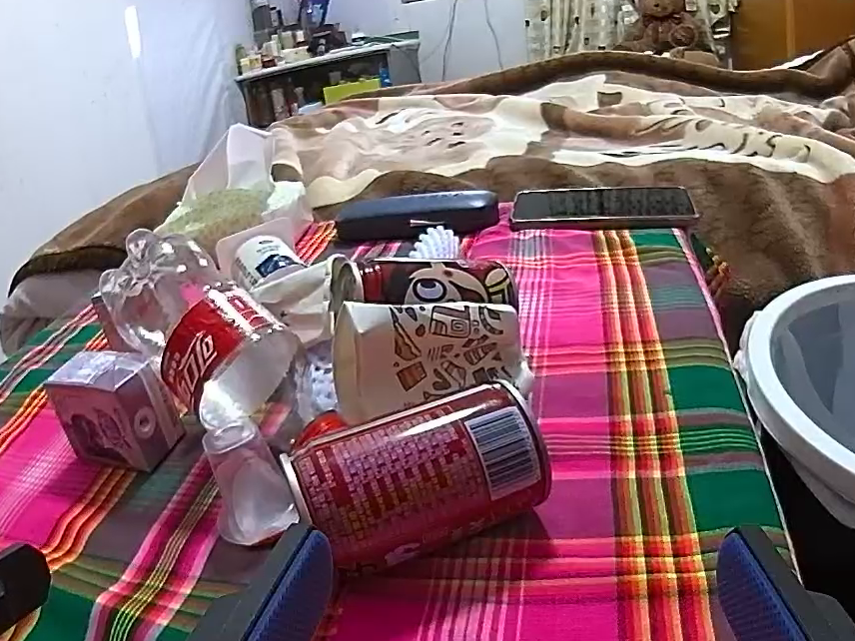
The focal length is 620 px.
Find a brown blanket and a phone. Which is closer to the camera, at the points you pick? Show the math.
Brown blanket: pixel (733, 136), depth ≈ 88.4 cm
Phone: pixel (603, 206), depth ≈ 50.4 cm
Depths: 50.4 < 88.4
Closer to the camera: phone
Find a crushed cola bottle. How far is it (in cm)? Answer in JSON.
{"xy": [203, 335], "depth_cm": 23.3}
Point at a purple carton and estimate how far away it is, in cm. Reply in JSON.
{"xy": [114, 403], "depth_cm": 25.2}
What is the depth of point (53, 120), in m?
1.266
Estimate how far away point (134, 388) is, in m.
0.259
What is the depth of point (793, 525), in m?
0.245
